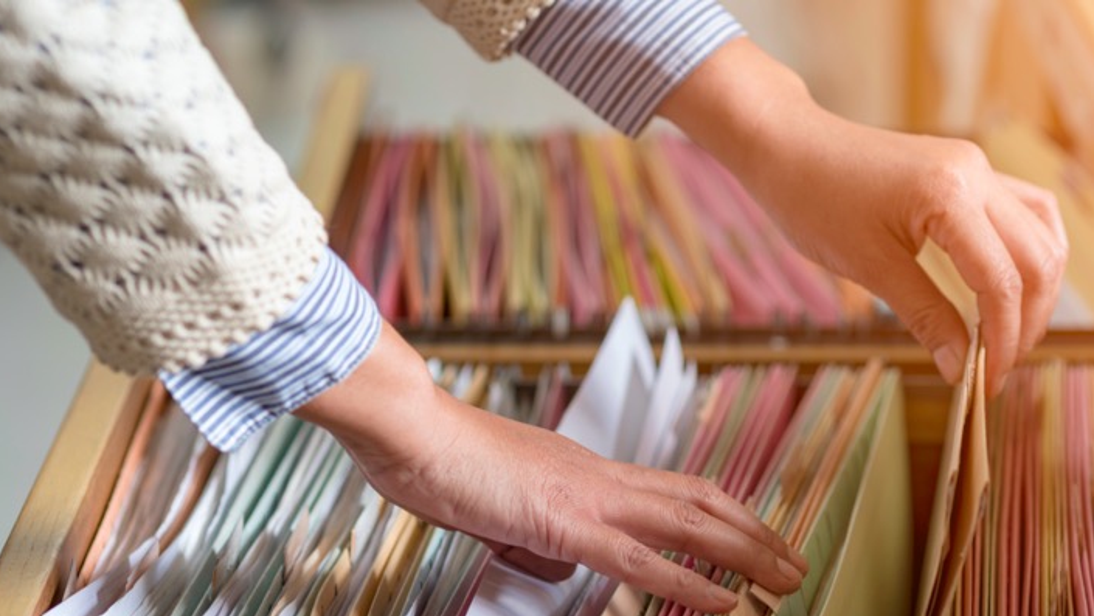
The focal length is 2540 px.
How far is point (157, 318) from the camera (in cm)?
101.1
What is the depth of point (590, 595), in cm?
114.1
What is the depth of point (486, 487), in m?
1.083
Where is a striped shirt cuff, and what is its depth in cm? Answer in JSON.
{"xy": [281, 360], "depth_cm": 104.6}
